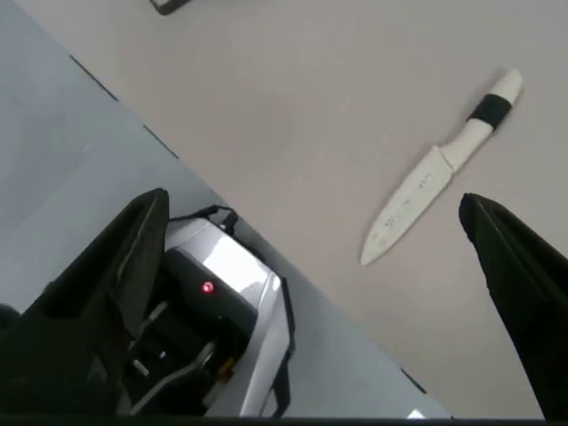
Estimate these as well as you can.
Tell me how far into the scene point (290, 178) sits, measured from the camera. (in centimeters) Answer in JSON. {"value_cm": 34.8}
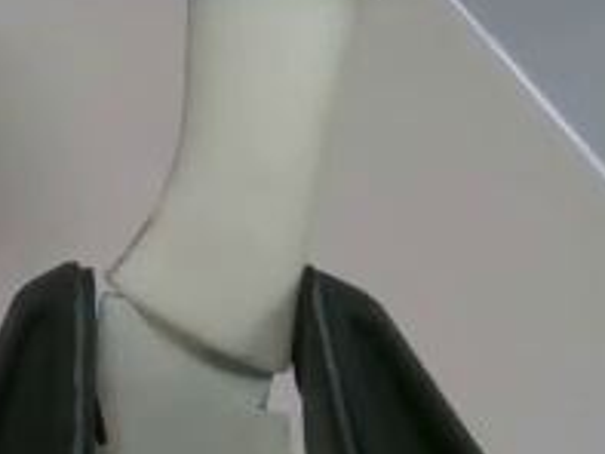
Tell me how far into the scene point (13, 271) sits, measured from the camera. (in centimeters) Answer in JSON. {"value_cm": 40.1}
